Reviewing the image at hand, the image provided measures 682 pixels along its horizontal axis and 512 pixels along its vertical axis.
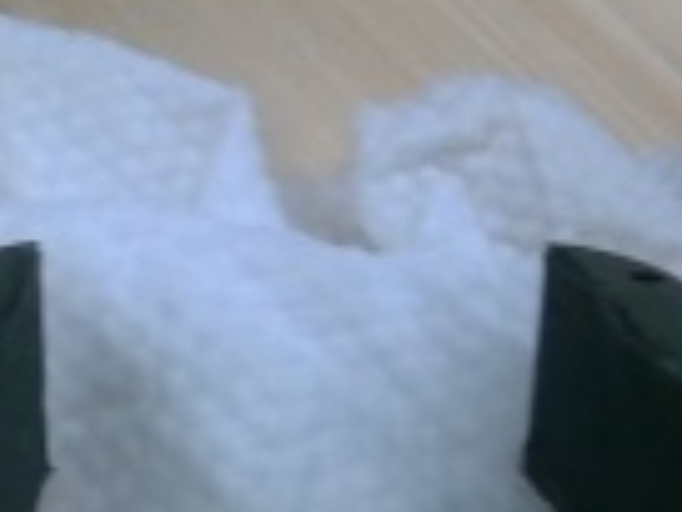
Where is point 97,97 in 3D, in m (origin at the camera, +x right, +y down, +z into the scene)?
(-0.030, -0.020, 0.132)

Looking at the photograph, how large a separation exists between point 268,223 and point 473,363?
3.1 cm

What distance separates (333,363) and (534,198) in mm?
39

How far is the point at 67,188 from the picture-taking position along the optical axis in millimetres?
124

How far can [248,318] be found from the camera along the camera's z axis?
107 mm

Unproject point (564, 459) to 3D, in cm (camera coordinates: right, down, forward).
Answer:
(1.8, 1.7, 9.3)

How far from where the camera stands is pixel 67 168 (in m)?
0.125

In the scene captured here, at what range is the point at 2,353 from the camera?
7.8cm

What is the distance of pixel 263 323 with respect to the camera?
107 millimetres

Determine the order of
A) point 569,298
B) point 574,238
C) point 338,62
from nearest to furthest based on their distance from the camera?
point 569,298 → point 574,238 → point 338,62

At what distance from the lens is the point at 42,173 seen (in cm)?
12.5

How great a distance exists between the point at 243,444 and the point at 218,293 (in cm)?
1.7

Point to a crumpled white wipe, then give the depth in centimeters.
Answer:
(268,313), 10.9 centimeters

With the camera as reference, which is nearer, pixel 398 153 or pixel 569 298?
pixel 569 298

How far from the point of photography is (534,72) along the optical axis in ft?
0.538

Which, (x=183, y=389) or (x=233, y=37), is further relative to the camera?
(x=233, y=37)

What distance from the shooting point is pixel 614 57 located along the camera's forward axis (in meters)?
0.167
